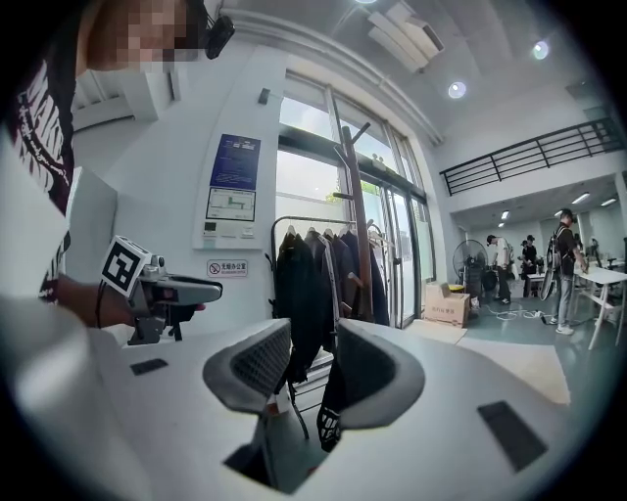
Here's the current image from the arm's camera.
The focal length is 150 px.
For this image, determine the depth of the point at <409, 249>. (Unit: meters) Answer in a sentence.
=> Relative to the camera, the point at <409, 249> sits at a depth of 2.38 metres.
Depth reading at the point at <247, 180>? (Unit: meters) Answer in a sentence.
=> Looking through the camera, the point at <247, 180> is about 0.89 metres away.
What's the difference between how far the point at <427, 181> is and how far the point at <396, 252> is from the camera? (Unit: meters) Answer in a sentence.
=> Compared with the point at <396, 252>, the point at <427, 181> is farther from the lens by 0.82 metres.
